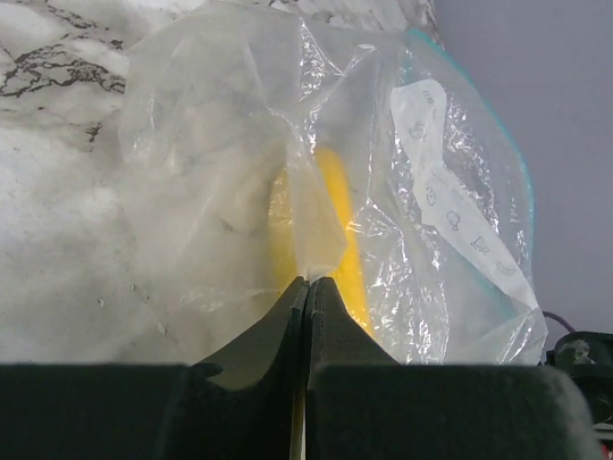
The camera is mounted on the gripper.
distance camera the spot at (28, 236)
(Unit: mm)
122 mm
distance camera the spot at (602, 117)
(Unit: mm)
610 mm
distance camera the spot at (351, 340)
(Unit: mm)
89 mm
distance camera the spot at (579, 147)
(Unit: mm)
634 mm
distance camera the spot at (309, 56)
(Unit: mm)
196 mm
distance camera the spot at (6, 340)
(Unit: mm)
114 mm
